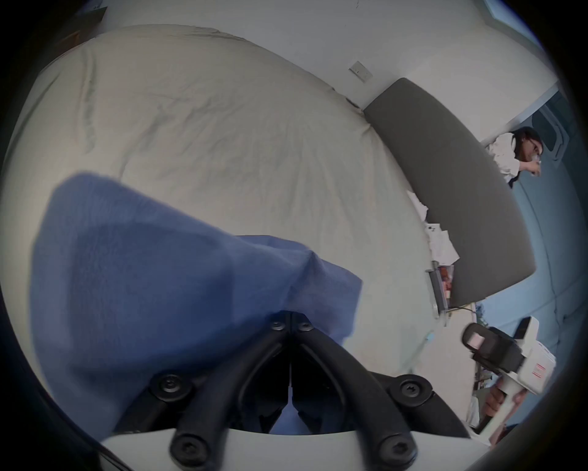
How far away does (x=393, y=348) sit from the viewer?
21.6 cm

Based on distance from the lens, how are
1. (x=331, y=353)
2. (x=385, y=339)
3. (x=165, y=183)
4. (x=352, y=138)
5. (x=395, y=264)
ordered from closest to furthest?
(x=331, y=353)
(x=165, y=183)
(x=385, y=339)
(x=395, y=264)
(x=352, y=138)

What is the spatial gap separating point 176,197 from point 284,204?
0.11 metres

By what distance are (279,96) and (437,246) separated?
2.666 ft

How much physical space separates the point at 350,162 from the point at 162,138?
364 mm

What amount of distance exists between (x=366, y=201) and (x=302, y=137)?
17.5 centimetres

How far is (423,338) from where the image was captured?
11.66 inches

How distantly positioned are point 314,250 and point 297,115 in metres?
0.30

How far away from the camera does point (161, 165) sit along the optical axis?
4.65 inches

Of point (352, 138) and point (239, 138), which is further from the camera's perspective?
point (352, 138)

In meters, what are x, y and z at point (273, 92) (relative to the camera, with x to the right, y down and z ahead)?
(-0.049, -0.332, 0.311)

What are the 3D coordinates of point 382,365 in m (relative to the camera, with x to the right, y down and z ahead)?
(0.130, 0.189, 0.187)

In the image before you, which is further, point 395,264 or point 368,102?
point 368,102

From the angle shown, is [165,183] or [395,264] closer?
[165,183]

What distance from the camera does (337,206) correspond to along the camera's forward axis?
251 mm

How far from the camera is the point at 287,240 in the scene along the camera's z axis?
0.563 feet

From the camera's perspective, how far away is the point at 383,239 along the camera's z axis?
0.32 meters

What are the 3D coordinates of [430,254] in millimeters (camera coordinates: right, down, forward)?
(567, 73, 580)

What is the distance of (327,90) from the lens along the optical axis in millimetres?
744

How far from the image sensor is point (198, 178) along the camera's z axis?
137 mm

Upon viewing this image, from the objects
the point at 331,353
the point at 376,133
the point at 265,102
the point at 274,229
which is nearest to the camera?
the point at 331,353

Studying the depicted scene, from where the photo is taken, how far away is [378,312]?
22.2 centimetres

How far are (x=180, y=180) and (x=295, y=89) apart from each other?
0.52 metres
